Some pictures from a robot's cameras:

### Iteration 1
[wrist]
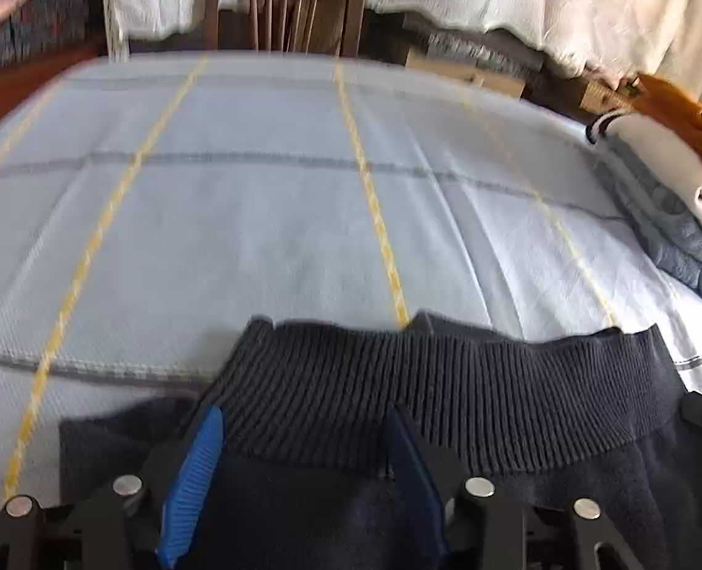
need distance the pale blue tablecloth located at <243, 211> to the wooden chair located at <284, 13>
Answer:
I'd say 76.5 cm.
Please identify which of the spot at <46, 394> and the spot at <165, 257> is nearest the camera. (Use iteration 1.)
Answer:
The spot at <46, 394>, I think.
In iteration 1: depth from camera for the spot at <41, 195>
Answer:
I'd estimate 18.3 cm.

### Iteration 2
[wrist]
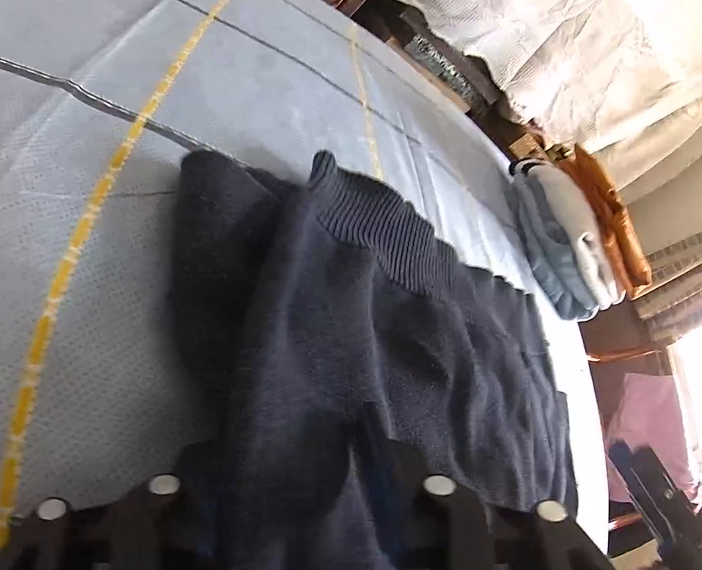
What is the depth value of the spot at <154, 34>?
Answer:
17.2 cm from the camera.
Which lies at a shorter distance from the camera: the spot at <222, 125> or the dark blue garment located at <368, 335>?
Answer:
The dark blue garment located at <368, 335> is nearer the lens.
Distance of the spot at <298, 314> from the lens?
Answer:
That's 12.7 cm.

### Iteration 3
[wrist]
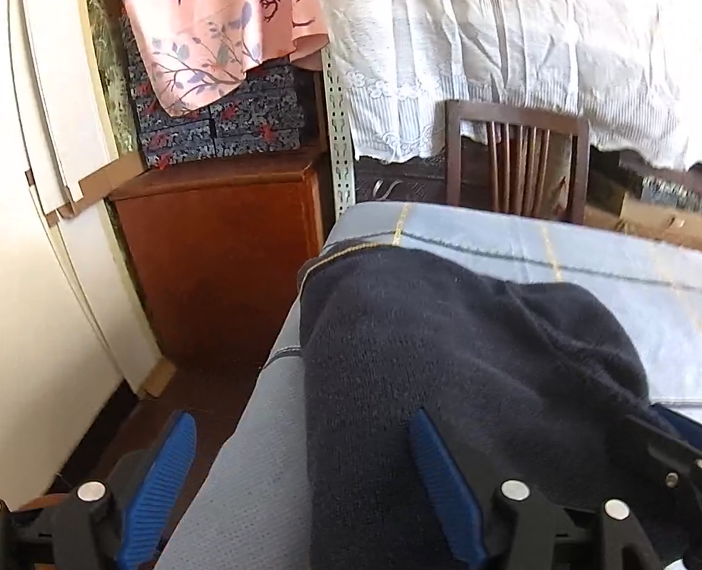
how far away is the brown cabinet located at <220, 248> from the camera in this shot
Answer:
It's about 95.4 cm away.
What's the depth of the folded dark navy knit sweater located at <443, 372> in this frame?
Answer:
Maybe 14.9 cm.
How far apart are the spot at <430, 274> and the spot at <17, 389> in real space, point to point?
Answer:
Approximately 98.7 cm.
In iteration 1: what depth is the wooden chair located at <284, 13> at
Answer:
Looks like 69.6 cm.
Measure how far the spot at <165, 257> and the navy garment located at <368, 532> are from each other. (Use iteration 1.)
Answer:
Close to 14.9 cm.
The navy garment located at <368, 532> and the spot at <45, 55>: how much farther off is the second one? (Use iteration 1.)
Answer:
Depth difference is 52.5 cm.
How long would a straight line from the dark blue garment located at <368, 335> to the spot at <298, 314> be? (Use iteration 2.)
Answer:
I'd say 3.2 cm.
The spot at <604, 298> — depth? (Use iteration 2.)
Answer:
Its depth is about 47.0 cm.
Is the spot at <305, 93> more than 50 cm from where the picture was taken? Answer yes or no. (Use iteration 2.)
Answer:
No
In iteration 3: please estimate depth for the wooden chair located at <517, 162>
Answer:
I'd say 76.7 cm.
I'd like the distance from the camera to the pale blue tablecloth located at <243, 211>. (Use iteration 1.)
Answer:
Looks like 20.1 cm.
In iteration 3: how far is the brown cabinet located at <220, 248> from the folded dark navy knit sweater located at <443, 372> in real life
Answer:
approx 89.8 cm
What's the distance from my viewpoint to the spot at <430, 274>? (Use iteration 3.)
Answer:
About 21.7 cm.
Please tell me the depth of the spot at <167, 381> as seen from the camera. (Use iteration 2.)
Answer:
Somewhere near 10.3 cm.
